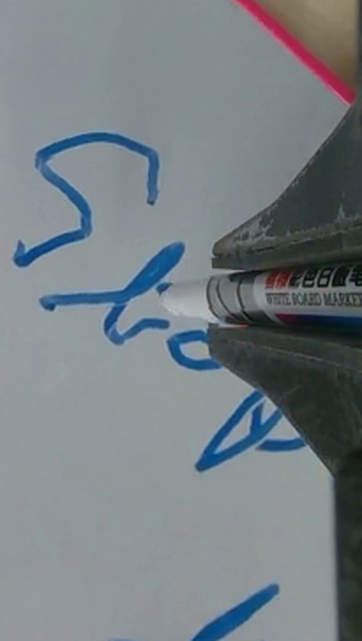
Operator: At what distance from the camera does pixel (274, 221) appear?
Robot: 4.2in
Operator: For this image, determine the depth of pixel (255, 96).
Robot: 10.6in
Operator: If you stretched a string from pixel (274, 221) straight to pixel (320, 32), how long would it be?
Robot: 8.4in
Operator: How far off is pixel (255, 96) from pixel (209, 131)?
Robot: 0.8in
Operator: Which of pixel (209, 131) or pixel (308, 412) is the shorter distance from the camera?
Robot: Pixel (308, 412)
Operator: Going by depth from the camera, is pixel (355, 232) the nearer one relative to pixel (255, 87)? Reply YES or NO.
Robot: YES
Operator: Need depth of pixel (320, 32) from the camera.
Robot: 11.6in
